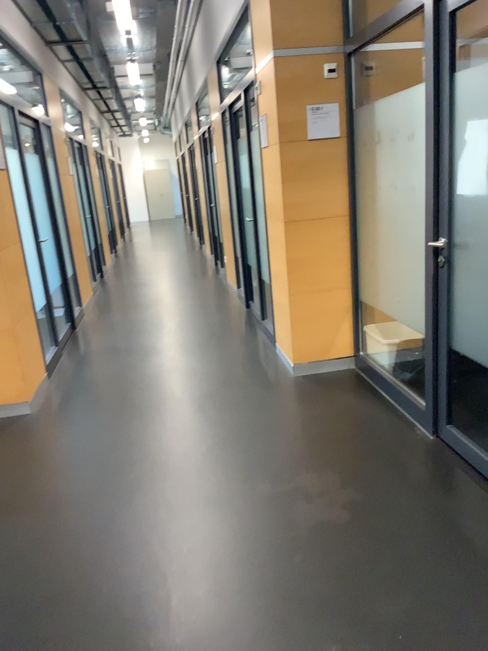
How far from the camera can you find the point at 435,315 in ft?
8.75

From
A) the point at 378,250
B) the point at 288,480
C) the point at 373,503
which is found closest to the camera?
the point at 373,503

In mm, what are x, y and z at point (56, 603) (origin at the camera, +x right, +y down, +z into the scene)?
(-662, 984, 1955)

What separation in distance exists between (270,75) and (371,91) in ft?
2.20

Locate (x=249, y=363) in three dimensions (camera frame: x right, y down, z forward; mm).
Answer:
(46, 300, 4278)

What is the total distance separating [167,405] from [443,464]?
1.76m

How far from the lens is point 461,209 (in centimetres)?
246

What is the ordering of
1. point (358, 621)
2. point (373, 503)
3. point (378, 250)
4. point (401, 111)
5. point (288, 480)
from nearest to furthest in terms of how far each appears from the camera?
point (358, 621) → point (373, 503) → point (288, 480) → point (401, 111) → point (378, 250)

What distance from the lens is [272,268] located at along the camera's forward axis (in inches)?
149

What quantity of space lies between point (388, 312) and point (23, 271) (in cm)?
253

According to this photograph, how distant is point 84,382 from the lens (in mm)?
4173

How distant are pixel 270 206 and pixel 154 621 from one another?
101 inches

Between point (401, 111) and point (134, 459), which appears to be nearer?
point (134, 459)

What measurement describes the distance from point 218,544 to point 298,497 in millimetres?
447

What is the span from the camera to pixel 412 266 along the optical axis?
12.1 ft

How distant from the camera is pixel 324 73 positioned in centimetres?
345

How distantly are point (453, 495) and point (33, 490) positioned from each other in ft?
6.46

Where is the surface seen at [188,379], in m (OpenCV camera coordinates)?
(-0.41, 0.40, 4.05)

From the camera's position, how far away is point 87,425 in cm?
340

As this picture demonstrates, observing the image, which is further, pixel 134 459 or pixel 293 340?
pixel 293 340

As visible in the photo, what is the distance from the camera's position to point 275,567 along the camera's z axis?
2.04 meters

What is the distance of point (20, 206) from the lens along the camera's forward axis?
14.7 ft
